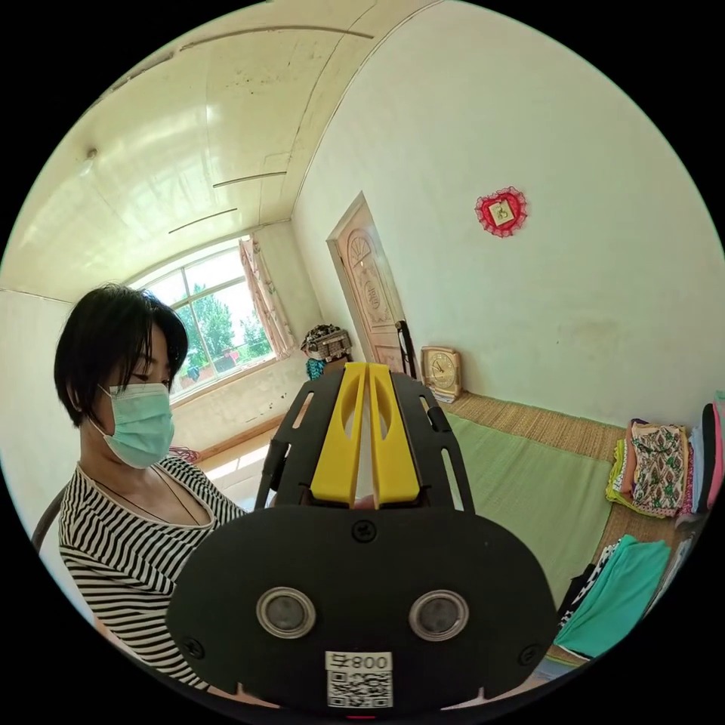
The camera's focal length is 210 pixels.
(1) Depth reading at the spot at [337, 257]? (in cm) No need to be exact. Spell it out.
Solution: two hundred forty-five centimetres
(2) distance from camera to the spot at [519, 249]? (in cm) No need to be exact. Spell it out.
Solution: eighty centimetres
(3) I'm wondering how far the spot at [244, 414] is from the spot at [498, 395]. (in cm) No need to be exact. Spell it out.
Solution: three hundred fifty-one centimetres
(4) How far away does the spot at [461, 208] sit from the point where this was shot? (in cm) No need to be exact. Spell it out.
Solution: ninety-four centimetres
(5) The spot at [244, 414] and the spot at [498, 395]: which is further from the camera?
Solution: the spot at [244, 414]
